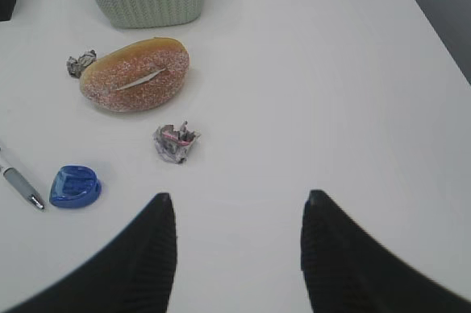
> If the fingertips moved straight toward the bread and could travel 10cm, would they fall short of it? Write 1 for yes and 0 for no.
1
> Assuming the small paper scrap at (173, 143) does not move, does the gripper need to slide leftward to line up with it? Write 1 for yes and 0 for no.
1
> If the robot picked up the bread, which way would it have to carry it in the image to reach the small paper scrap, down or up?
down
